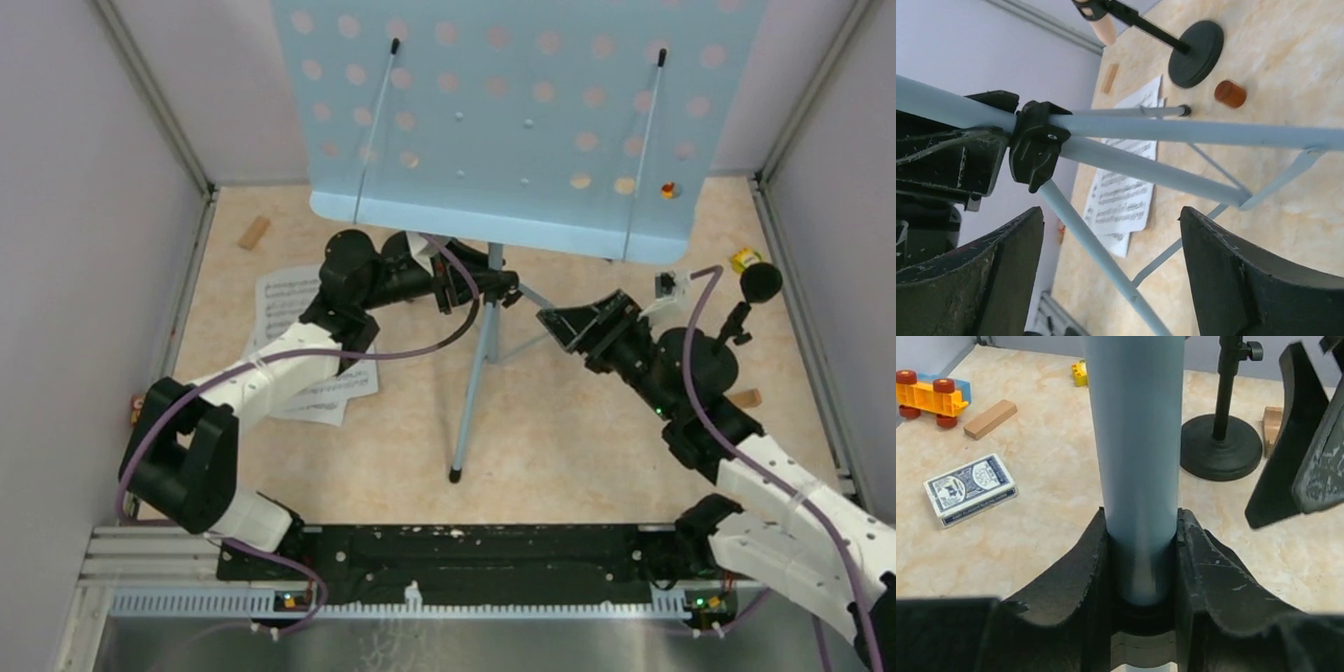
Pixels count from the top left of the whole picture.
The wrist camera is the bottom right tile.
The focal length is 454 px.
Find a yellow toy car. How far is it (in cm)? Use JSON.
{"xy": [928, 396], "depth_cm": 60.9}
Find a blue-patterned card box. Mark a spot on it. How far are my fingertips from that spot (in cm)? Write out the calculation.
Where the fingertips would meet: pixel (1146, 521), depth ≈ 14.9 cm
Blue-patterned card box: pixel (970, 489), depth ≈ 51.6 cm
Ahead = object depth - fingertip depth = 51.6 - 14.9 = 36.7 cm
Right of the fingertips ≈ -20.1 cm
Down from the fingertips ≈ 1.1 cm
Total distance = sqrt(ahead^2 + right^2 + down^2) = sqrt(36.7^2 + (-20.1)^2 + 1.1^2) = 41.9 cm
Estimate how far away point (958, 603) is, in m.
0.04
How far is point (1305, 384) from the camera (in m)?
0.28
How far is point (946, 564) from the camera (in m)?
0.47
